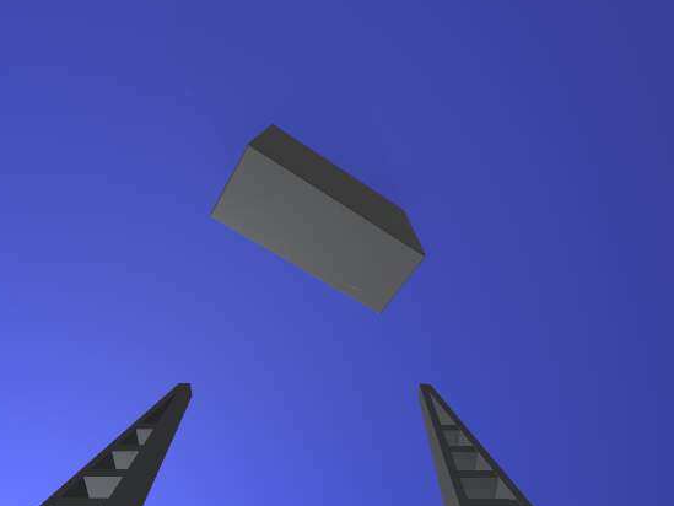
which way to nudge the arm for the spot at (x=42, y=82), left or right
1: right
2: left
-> 2: left
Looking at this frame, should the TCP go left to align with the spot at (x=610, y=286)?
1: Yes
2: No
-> 2: No
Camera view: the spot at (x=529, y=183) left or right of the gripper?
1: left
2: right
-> 2: right
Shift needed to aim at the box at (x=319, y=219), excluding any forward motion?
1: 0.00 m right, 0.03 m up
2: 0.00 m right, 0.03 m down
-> 1: 0.00 m right, 0.03 m up
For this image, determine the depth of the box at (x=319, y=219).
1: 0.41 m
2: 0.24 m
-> 2: 0.24 m
